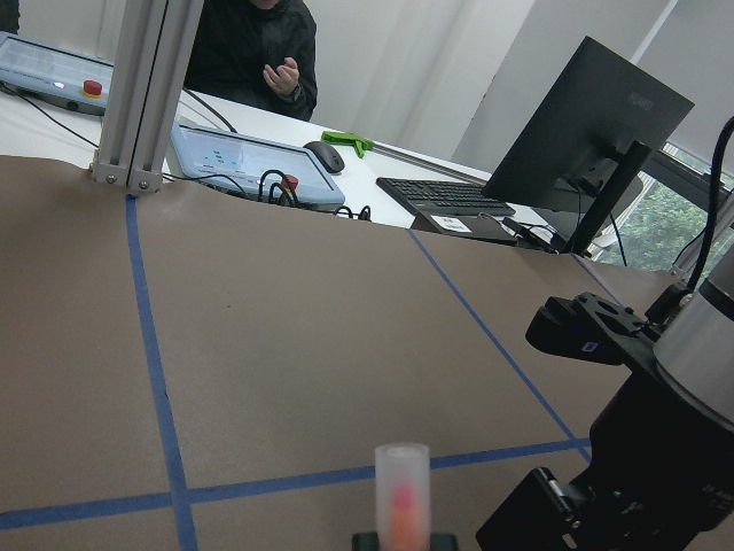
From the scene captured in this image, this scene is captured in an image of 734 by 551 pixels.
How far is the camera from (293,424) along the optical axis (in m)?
0.409

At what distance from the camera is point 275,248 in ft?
1.996

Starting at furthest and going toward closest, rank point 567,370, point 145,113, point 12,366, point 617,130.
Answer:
point 617,130 → point 567,370 → point 145,113 → point 12,366

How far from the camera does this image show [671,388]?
0.258 metres

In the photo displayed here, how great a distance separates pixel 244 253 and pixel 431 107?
2097 mm

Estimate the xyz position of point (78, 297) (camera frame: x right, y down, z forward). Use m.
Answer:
(-0.230, 0.016, 0.423)

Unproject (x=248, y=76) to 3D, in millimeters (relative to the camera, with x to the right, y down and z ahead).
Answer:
(-330, -560, 1480)

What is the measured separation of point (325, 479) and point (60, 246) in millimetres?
304

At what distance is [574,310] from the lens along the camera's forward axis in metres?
0.322

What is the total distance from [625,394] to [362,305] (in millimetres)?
337

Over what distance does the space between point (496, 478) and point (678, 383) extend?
0.233m

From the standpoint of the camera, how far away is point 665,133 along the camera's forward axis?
1205mm

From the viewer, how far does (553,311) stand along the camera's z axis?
1.067 feet

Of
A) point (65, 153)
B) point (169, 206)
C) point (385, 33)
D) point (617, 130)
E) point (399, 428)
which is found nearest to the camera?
point (399, 428)

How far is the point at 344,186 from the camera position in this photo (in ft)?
3.725

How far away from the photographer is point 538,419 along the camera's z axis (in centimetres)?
55.0

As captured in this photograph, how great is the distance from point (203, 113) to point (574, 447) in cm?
97.6

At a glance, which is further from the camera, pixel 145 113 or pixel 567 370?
pixel 567 370

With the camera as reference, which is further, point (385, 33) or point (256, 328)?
point (385, 33)

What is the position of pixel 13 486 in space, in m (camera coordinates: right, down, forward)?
(-0.195, 0.115, 0.291)

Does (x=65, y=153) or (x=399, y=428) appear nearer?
(x=399, y=428)

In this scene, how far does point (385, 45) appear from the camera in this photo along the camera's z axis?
264.3cm

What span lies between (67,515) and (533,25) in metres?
2.359
